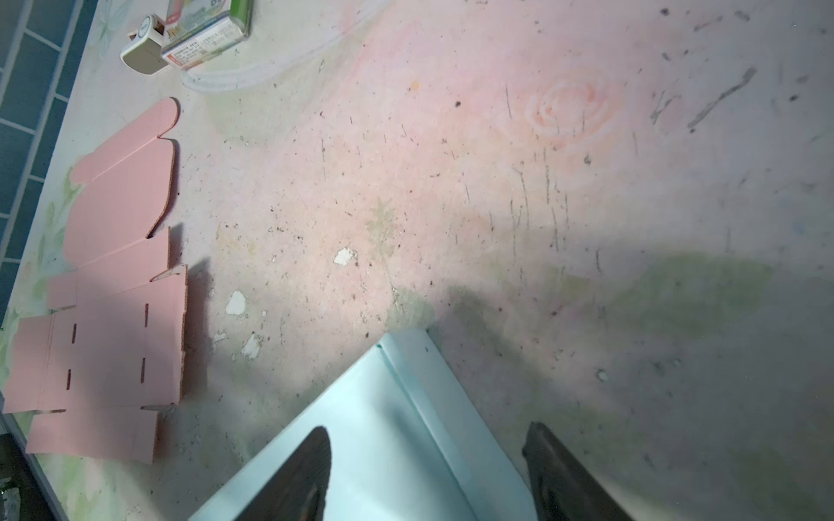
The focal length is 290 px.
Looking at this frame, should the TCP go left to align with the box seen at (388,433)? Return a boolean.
true

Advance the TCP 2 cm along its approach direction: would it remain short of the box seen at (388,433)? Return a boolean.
false

